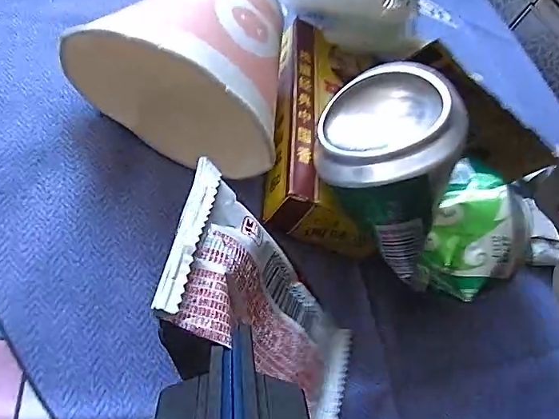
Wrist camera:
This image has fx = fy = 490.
From where this photo was taken, how far away is the paper cup @ column 183, row 64?
Answer: Roughly 15.6cm.
How wide does the hand have to open to take the green can @ column 392, row 133?
Answer: Roughly 4.5cm.
Need depth of the green can @ column 392, row 133 from the camera.
Answer: Roughly 15.1cm.
